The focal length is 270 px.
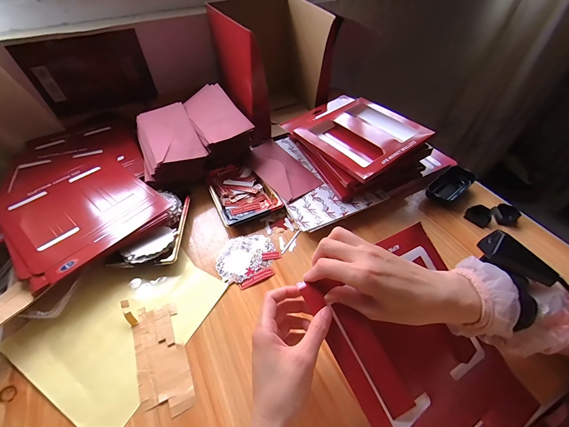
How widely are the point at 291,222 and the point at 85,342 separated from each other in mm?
348

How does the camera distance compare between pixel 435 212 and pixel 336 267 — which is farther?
pixel 435 212

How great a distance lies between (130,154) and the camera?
588 millimetres

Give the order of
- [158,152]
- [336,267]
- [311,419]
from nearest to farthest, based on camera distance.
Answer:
[336,267]
[311,419]
[158,152]

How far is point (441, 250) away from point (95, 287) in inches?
21.82

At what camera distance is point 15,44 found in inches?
20.43

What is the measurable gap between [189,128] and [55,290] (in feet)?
1.176

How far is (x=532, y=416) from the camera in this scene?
1.017ft

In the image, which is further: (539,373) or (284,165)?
(284,165)

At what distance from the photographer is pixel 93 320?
1.263 feet

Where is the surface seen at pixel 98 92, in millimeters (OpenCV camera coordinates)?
(-441, -288, 642)

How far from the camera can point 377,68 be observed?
1.318 meters

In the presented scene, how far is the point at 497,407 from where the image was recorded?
0.307 m

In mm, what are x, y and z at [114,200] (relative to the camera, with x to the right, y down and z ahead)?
(-300, -23, 479)

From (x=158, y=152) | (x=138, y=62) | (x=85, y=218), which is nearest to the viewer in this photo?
(x=85, y=218)

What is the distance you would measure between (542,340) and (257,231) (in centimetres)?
38.7

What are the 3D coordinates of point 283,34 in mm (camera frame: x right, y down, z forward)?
(-3, -470, 712)

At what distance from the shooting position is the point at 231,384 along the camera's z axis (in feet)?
1.090

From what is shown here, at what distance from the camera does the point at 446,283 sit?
273mm

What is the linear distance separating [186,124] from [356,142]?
0.348m

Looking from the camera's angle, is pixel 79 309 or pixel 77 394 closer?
pixel 77 394

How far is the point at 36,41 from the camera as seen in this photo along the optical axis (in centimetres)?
52.9

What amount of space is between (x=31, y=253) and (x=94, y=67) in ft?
1.439
